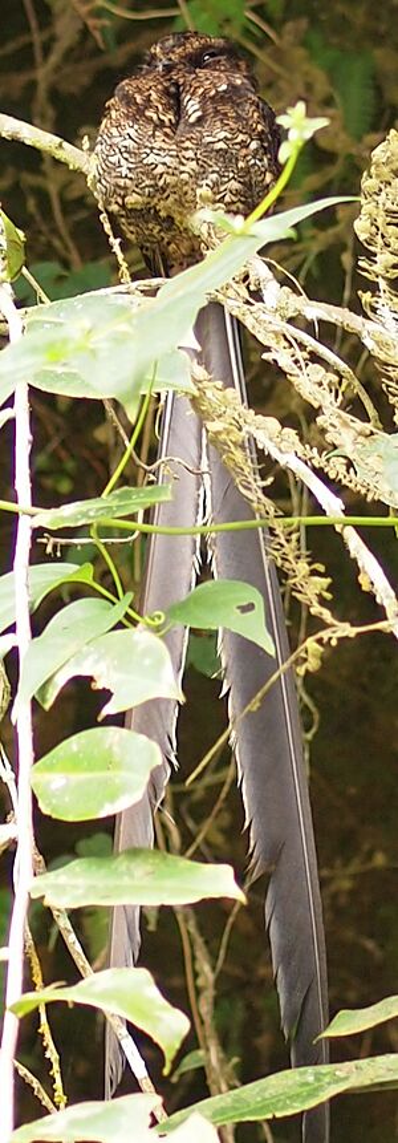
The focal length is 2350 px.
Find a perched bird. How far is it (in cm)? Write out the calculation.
Location: (151, 199)
Edges: (167, 40), (311, 1139)
Apparent size = sqrt((311 - 167)^2 + (1139 - 40)^2) = 1108 px
Physical size: about 79.9 cm
Depth = focal length * physical size / apparent size = 2350 * 79.9 / 1108 = 169.5 cm
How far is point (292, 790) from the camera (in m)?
1.519
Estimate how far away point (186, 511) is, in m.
1.615
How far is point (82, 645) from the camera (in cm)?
116.4
